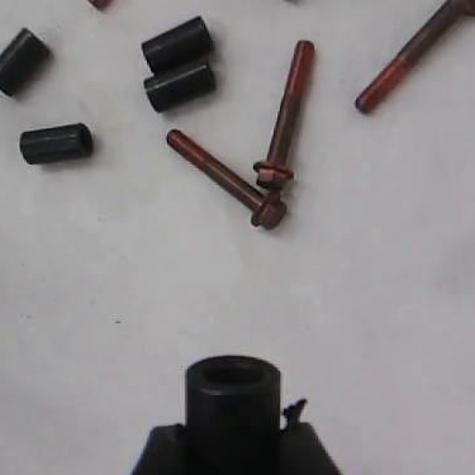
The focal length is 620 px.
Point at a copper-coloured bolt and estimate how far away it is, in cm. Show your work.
Location: (274, 171)
Endpoints: (270, 189), (295, 47)
Apparent size = sqrt((295 - 270)^2 + (189 - 47)^2) = 144 px
Physical size ≈ 7.5 cm
Distance = focal length * physical size / apparent size = 620 * 7.5 / 144 = 32.3 cm
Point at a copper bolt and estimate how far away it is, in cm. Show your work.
Location: (267, 208)
Endpoints: (180, 155), (282, 219)
Apparent size = sqrt((282 - 180)^2 + (219 - 155)^2) = 120 px
Physical size ≈ 6.4 cm
Distance = focal length * physical size / apparent size = 620 * 6.4 / 120 = 33.1 cm
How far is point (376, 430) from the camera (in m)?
0.301
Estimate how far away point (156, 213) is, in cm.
33.2
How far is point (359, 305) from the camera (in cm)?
30.8
